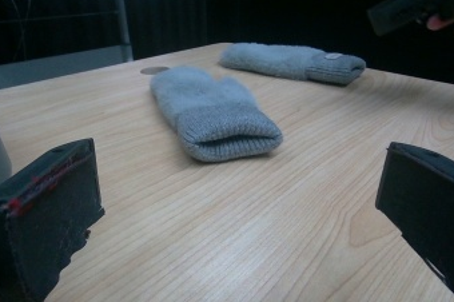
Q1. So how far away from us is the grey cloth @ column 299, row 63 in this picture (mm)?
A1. The grey cloth @ column 299, row 63 is at a depth of 415 mm.

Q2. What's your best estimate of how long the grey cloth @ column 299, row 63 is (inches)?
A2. The actual length of the grey cloth @ column 299, row 63 is close to 8.6 in.

